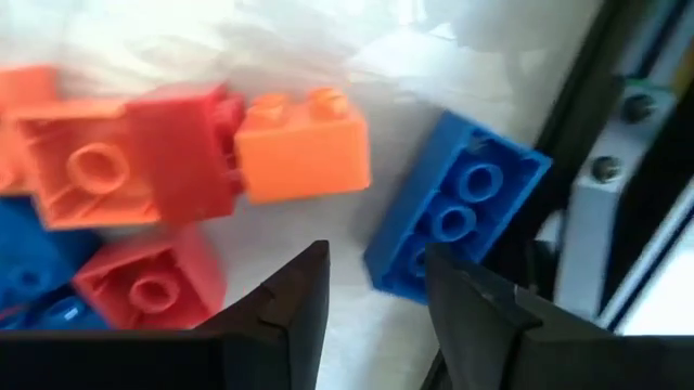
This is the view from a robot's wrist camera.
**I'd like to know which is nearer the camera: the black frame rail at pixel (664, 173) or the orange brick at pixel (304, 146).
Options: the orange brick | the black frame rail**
the orange brick

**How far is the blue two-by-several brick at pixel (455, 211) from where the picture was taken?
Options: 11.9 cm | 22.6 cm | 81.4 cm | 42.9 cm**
11.9 cm

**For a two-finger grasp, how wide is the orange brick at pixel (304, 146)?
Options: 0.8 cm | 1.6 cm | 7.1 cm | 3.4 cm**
3.4 cm

